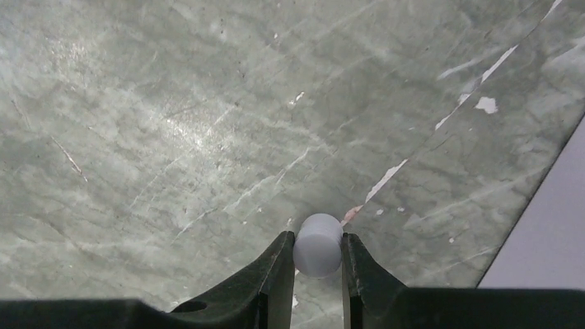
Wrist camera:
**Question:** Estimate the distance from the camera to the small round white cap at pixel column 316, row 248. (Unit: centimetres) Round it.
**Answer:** 14 centimeters.

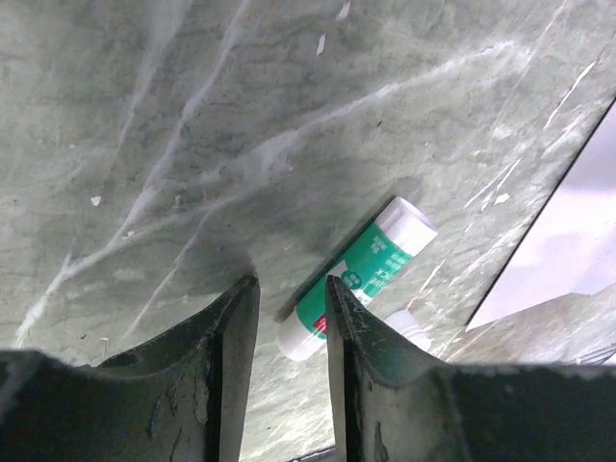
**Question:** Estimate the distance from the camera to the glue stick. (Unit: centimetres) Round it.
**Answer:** 15 centimeters.

